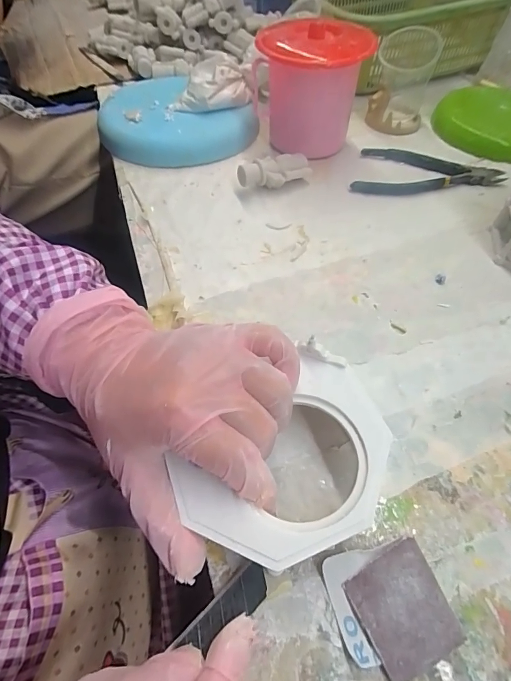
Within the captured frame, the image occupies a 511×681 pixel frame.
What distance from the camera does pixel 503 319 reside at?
0.28m

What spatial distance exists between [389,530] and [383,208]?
29.6 centimetres

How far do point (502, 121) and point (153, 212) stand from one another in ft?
1.35

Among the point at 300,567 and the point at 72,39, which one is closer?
the point at 300,567

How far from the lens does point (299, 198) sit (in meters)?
0.38

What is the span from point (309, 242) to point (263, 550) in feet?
0.84

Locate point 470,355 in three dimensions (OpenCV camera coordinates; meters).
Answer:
(0.160, 0.012, 0.264)

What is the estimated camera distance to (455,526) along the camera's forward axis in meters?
0.20

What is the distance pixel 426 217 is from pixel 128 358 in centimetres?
31.2

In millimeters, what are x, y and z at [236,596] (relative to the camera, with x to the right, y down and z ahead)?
(-9, 126, 178)

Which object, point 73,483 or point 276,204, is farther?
point 276,204

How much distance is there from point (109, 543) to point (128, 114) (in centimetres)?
42.6

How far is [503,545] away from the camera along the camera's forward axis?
0.633 ft

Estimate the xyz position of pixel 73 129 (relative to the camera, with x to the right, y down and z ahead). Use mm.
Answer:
(-236, -276, 496)

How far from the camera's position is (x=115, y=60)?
0.54 meters

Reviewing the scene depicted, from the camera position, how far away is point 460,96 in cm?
44.2

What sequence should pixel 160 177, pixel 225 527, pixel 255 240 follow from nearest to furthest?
pixel 225 527 → pixel 255 240 → pixel 160 177

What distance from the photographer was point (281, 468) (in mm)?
220

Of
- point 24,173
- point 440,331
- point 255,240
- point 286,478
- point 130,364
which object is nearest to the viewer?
point 130,364

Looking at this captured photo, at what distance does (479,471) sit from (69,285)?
10.77 inches

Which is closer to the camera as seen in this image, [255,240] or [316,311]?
[316,311]

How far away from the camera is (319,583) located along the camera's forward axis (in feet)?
0.61

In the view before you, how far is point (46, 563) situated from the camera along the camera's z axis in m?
0.24
